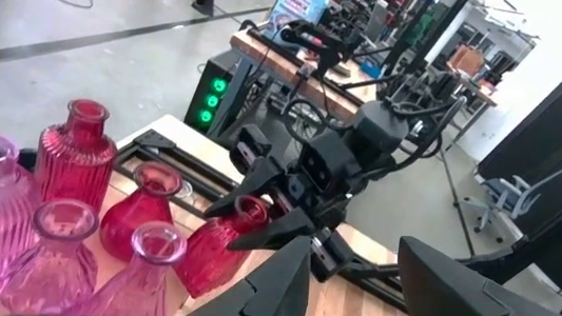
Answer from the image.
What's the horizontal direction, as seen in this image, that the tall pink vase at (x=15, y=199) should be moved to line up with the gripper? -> right
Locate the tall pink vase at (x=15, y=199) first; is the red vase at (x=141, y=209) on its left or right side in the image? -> right
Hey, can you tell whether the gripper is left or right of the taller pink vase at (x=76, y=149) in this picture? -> right
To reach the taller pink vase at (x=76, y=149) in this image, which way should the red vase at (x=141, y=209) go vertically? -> up
